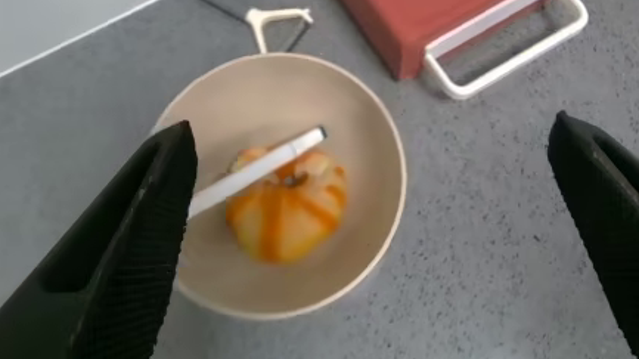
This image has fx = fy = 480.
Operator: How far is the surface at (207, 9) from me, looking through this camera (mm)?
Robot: 499
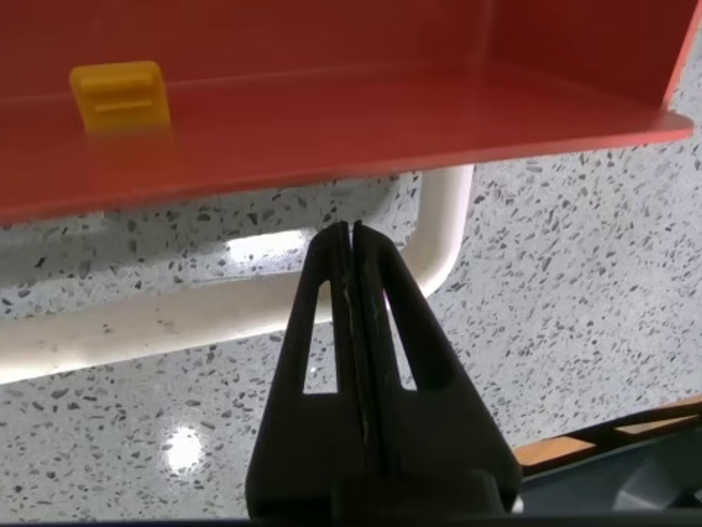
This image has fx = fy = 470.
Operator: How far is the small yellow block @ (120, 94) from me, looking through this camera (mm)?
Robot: 82
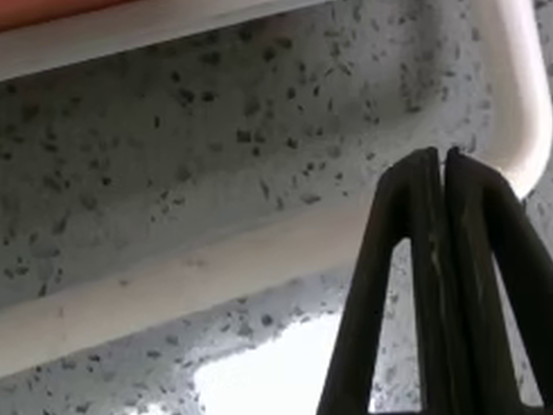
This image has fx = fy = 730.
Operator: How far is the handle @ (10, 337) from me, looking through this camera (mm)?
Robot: 131
